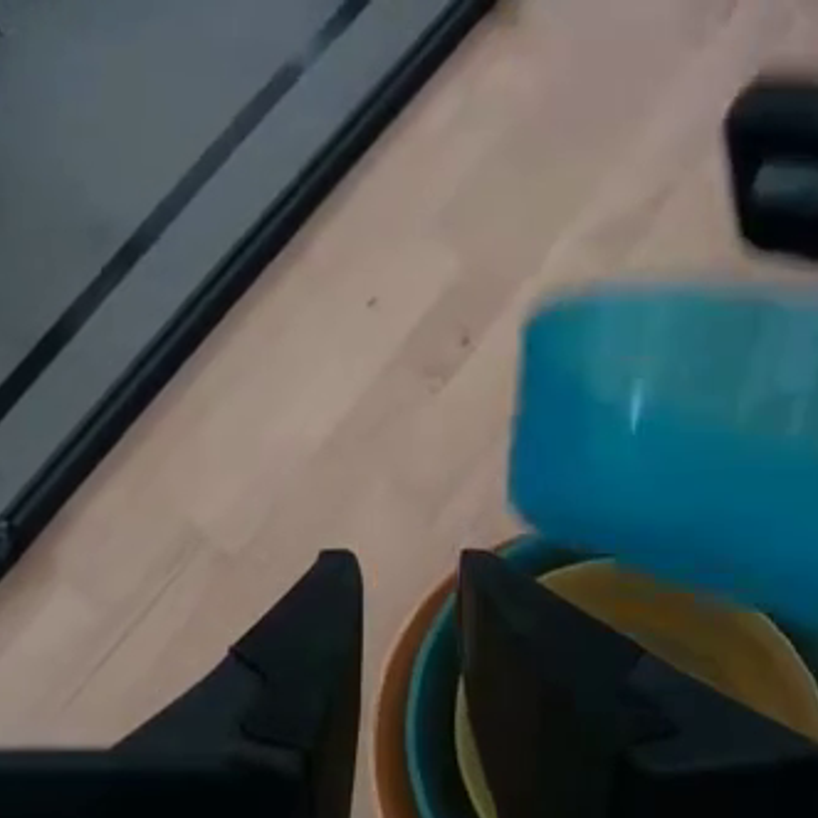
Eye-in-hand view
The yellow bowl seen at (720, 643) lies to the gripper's right.
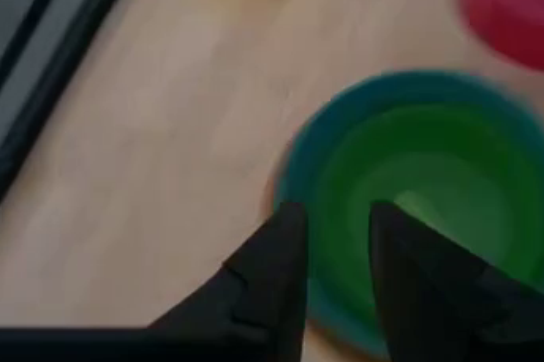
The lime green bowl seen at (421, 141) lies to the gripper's right.
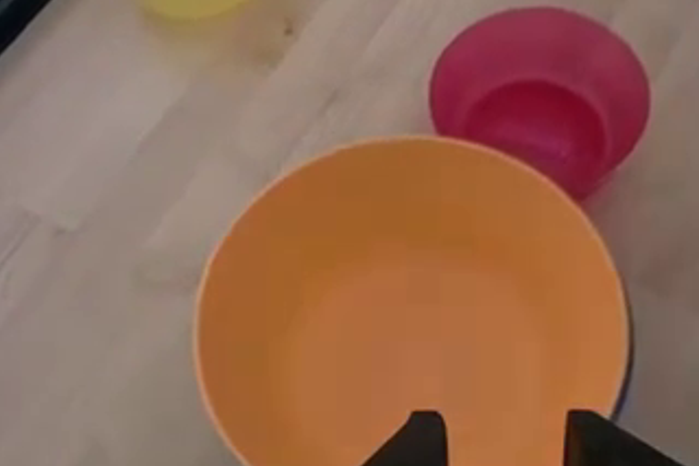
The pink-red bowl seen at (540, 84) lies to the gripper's right.
